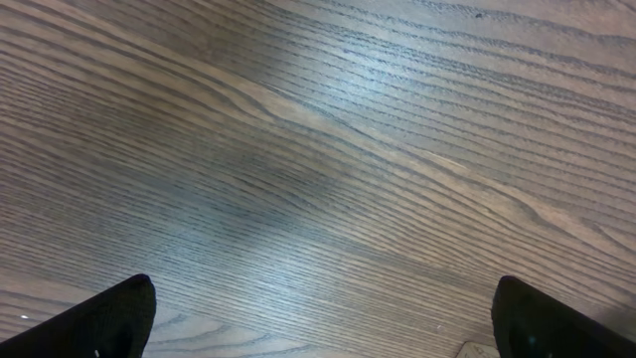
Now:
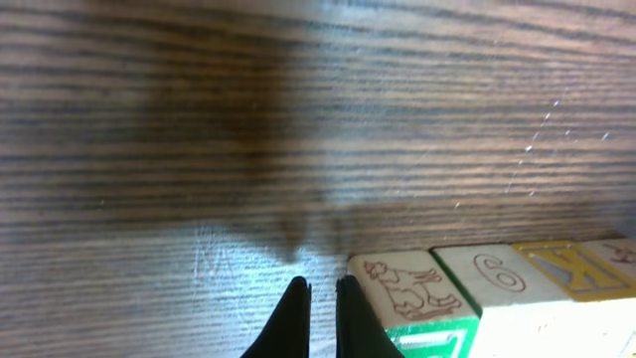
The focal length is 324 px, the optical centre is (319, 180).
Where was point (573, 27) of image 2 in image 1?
[571, 286]
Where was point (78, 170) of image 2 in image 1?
[405, 280]
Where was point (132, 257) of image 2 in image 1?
[397, 313]
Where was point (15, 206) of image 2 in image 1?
[379, 284]
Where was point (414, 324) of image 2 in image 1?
out of view
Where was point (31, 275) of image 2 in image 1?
[362, 308]
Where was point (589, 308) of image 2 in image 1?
out of view
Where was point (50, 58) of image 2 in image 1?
[424, 249]
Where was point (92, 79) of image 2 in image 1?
[430, 257]
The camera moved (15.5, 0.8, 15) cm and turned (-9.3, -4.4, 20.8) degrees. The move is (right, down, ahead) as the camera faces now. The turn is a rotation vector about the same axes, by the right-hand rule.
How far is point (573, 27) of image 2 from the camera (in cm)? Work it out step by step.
In image 1: (571, 286)
Lens distortion: small
Corrected for the turn = (571, 286) rotated by (9.3, 4.4, -20.8) degrees = (622, 132)
Disparity in y = 132 - 27 = 105 px
Pixels from centre = 132 - 180 = -48 px
Depth = (focal length * move down - pixels from centre * move ahead) / disparity = (324 * 0.8 - (-48) * 15) / 105 = (259.2 - (-720)) / 105 = 979.2 / 105 = 9.3 cm
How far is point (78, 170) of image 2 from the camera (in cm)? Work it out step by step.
In image 1: (405, 280)
Lens distortion: small
Corrected for the turn = (405, 280) rotated by (9.3, 4.4, -20.8) degrees = (450, 187)
Disparity in x = 450 - 78 = 372 px
Pixels from centre = 450 - 319 = 131 px
Depth = (focal length * move right - pixels from centre * move ahead) / disparity = (324 * 15.5 - 131 * 15) / 372 = (5022 - 1965) / 372 = 3057 / 372 = 8.2 cm
